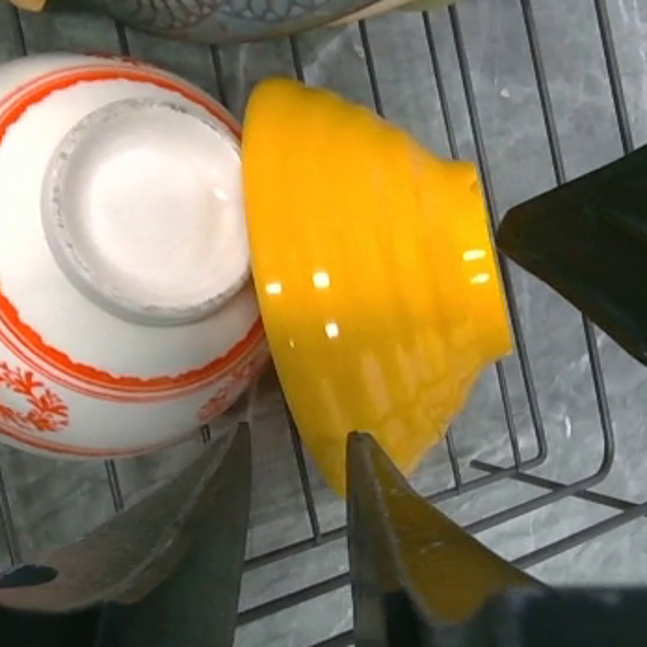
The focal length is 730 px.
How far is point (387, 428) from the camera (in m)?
0.176
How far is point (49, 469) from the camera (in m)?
0.223
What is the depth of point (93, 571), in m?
0.077
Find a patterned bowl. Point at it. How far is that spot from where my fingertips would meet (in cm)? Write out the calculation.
Where the fingertips would meet: at (297, 446), depth ≈ 14.9 cm
Patterned bowl: at (62, 225), depth ≈ 15.0 cm
Ahead = object depth − fingertip depth = 15.0 − 14.9 = 0.1 cm
Right of the fingertips ≈ -4.9 cm
Down from the fingertips ≈ -4.5 cm
Total distance = √(ahead² + right² + down²) = √(0.1² + (-4.9)² + (-4.5)²) = 6.7 cm
